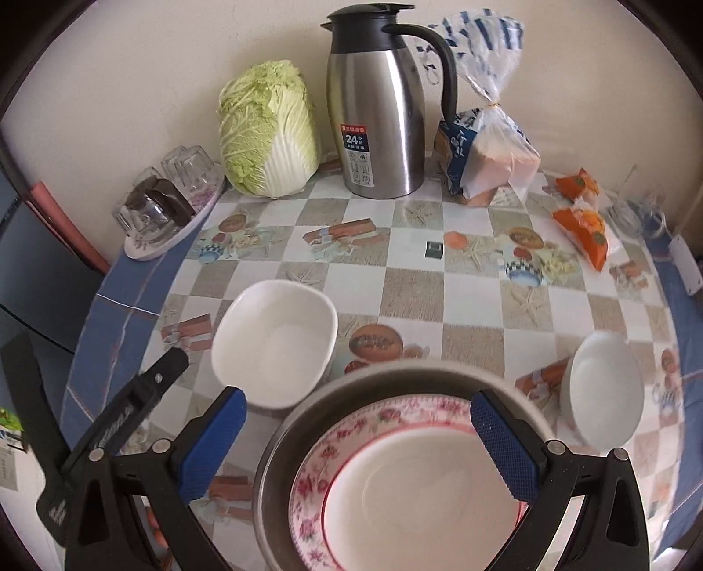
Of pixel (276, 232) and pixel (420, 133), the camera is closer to pixel (420, 133).
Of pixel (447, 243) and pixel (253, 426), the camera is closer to pixel (253, 426).
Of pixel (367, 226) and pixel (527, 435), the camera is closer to pixel (527, 435).
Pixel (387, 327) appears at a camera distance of 11 inches.
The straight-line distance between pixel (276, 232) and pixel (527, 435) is 14 inches.
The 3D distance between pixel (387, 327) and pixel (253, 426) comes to 7 inches.
